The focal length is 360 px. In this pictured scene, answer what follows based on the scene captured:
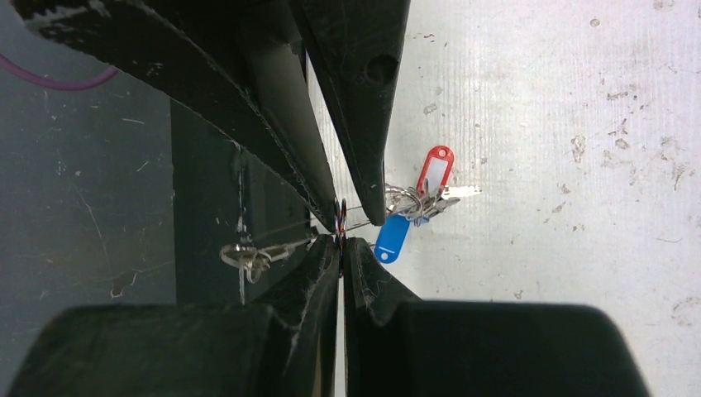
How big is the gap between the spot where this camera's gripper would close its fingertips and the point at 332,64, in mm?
83

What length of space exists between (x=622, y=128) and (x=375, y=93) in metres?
0.288

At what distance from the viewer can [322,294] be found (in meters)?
0.091

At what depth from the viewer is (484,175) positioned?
30.2 centimetres

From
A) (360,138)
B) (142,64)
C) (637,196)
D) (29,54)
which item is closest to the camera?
(142,64)

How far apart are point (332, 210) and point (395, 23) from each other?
8.1 centimetres

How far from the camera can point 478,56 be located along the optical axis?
301 millimetres

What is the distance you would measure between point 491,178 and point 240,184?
0.737 ft

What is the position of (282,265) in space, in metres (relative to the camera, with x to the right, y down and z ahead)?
(-0.061, 0.063, 0.332)

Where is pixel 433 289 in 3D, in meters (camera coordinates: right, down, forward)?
(0.074, 0.080, 0.311)

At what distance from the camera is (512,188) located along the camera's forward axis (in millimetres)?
299

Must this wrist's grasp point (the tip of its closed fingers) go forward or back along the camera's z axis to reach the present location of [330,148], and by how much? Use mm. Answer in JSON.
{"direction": "forward", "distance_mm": 172}

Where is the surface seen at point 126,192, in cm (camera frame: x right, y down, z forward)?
(-22.2, -0.6, 35.7)

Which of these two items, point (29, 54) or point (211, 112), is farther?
point (29, 54)

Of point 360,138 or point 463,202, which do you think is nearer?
point 360,138

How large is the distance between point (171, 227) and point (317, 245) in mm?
275

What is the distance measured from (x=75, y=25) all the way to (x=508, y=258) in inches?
12.26

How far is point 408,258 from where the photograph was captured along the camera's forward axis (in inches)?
12.37

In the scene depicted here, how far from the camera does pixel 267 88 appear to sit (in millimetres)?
93

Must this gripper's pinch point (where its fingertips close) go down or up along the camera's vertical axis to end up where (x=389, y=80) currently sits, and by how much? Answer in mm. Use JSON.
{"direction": "up", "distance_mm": 47}

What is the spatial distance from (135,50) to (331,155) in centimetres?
25.4

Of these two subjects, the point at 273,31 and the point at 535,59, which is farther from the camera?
the point at 535,59

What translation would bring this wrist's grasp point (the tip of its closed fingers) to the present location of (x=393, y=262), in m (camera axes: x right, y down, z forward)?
(0.043, 0.039, 0.168)

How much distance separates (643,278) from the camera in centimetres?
28.4

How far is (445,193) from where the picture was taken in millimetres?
307

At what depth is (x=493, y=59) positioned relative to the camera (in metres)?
0.299

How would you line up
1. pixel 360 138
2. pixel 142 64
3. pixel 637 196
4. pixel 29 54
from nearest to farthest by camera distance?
pixel 142 64, pixel 360 138, pixel 637 196, pixel 29 54
